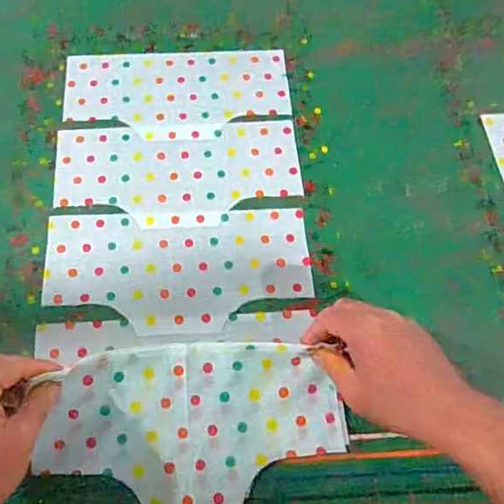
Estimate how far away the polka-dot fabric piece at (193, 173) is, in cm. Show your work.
Edges: (54, 180), (300, 169)
True span ≈ 29.1 cm
Span in the image = √((300 - 54)² + (180 - 169)²) = 246 px
Focal length ≈ 510 px
Depth = focal length × true span / span in the image = 510 × 29.1 / 246 = 60.3 cm
